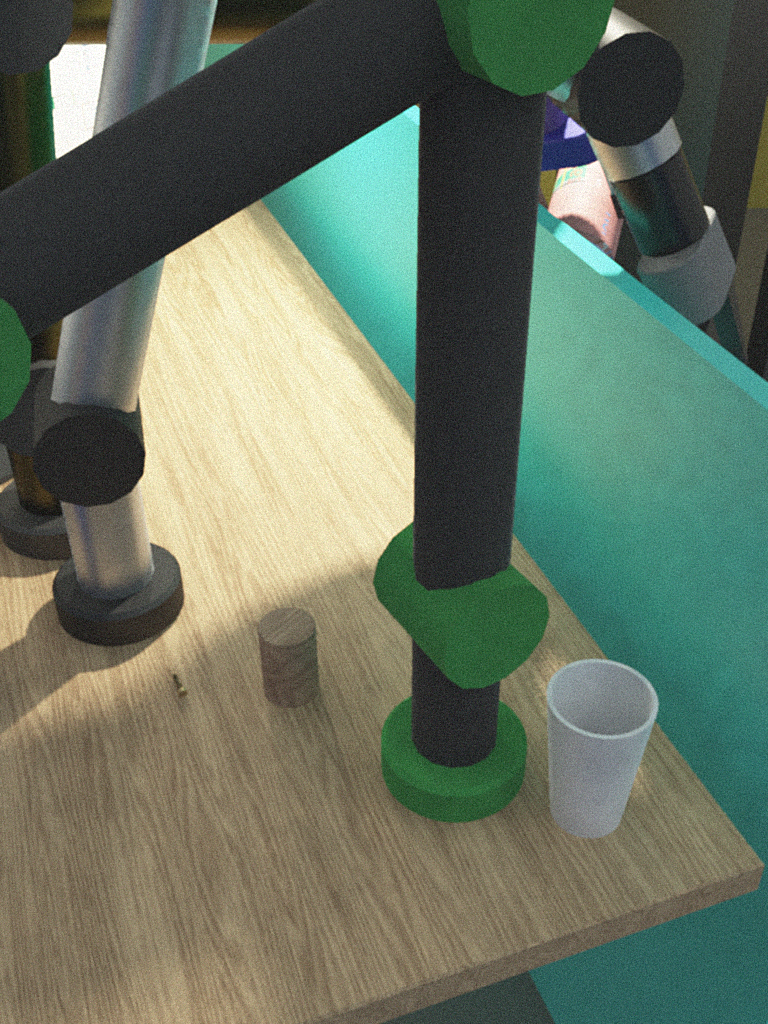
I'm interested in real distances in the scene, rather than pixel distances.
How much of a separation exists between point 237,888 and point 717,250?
599 millimetres

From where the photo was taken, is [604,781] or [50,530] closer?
[604,781]

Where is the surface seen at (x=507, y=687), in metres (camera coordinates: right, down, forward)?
(0.096, 0.137, 0.892)

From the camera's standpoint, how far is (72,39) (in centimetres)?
81.7

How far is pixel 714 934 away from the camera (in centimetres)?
93.4

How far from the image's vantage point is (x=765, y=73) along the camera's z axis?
159.9 cm

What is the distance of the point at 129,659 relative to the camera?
92.1cm

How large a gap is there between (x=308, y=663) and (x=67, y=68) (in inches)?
25.41

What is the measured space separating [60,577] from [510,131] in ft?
1.904

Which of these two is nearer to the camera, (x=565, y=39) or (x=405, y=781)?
(x=565, y=39)

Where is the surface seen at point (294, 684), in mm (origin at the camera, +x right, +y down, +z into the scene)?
(-67, 130, 861)

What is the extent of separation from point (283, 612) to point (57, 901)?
0.255m

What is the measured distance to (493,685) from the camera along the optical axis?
75.1cm

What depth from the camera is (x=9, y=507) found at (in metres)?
1.029

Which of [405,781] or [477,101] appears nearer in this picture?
[477,101]

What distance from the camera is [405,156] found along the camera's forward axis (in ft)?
4.002

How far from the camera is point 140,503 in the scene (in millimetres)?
906
